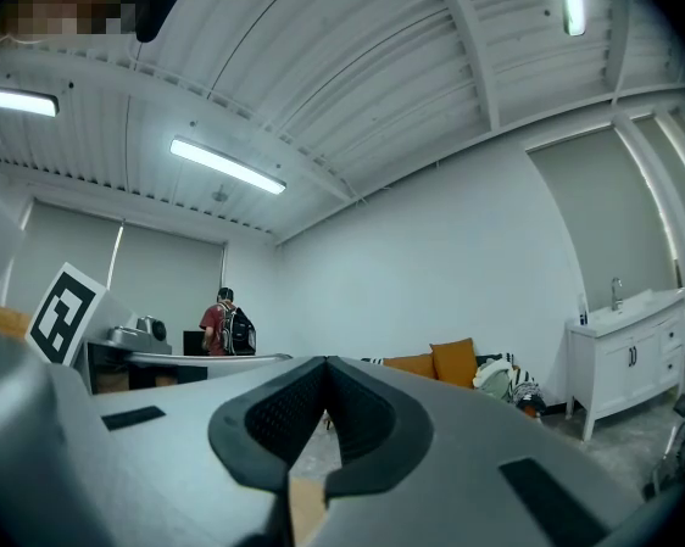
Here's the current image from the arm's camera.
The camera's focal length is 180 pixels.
Which is the closer of the two, point (x=408, y=306) or point (x=319, y=311)?
(a) point (x=319, y=311)
(b) point (x=408, y=306)
b
From where this photo was taken, how far away is point (x=472, y=157)?
(a) 1.61 meters
(b) 0.92 meters
a
Tell me whether point (x=425, y=229) is closer to the camera than point (x=230, y=107).
(a) Yes
(b) No
b
